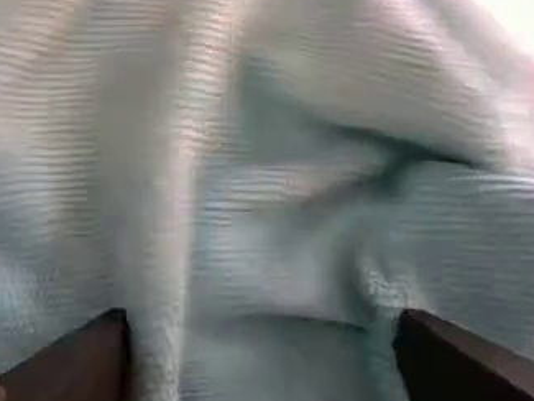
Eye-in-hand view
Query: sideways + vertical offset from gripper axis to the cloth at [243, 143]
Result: 7 millimeters to the left; 35 millimeters up.
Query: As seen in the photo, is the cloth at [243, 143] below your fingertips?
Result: No.
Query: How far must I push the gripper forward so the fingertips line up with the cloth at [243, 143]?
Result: 31 millimeters.
